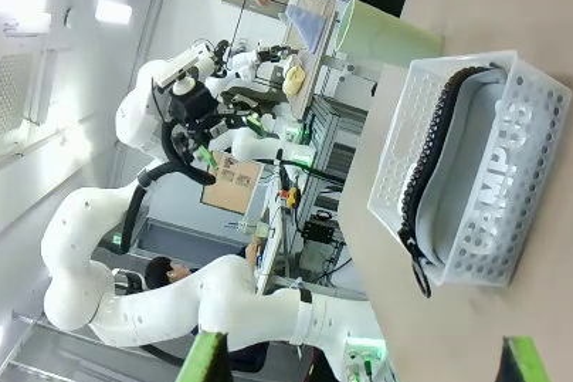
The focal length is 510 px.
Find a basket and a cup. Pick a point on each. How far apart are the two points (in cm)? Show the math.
Basket: pixel (502, 233), depth ≈ 43.4 cm
Cup: pixel (382, 27), depth ≈ 73.8 cm
Gap in the image plane ≈ 28.8 cm
Depth gap = 73.8 − 43.4 = 30.4 cm
Straight-line distance = √(gap in the image plane² + depth gap²) = √(28.8² + 30.4²) = 41.9 cm
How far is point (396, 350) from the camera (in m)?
0.65
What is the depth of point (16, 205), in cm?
285.5
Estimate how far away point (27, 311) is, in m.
3.09
